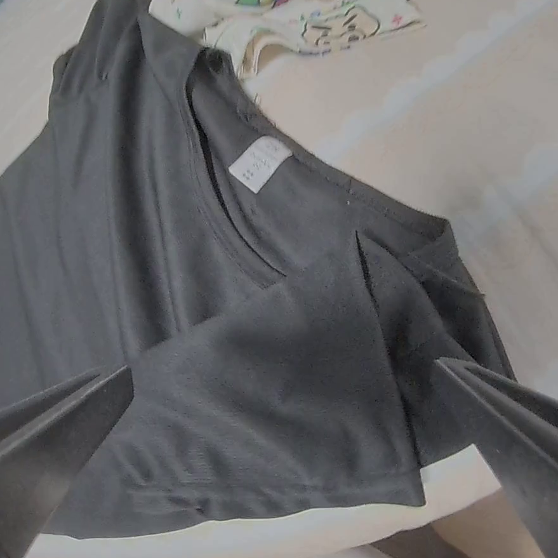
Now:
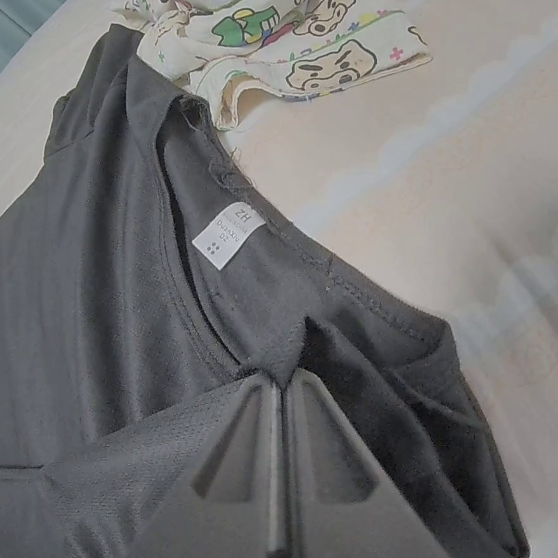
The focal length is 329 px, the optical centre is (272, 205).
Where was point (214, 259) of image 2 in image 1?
[249, 184]
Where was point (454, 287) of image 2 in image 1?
[449, 197]
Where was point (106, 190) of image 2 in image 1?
[129, 135]
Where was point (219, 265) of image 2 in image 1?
[255, 188]
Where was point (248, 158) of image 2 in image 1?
[268, 102]
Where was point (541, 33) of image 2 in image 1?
[516, 9]
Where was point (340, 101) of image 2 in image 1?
[348, 56]
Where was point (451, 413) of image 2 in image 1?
[455, 283]
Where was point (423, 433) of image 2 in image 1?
[431, 305]
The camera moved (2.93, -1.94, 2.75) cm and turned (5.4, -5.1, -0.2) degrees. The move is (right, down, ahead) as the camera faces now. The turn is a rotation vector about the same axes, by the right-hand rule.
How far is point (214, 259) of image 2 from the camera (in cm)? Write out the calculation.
Match in image 1: (249, 184)
Lens distortion: small
Corrected for the turn = (249, 184) rotated by (-5.4, 5.1, 0.2) degrees = (278, 215)
Parallax in x = 278 - 214 = 64 px
Pixels from centre = 278 - 272 = 6 px
Depth = (focal length * move right - pixels from centre * move ahead) / parallax = (329 * 2.93 - 6 * 2.75) / 64 = (963.97 - 16.5) / 64 = 947.47 / 64 = 14.8 cm
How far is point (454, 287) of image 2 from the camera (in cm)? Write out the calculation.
Match in image 1: (449, 197)
Lens distortion: too large to triangulate
Depth by eye ~ 10.7 cm
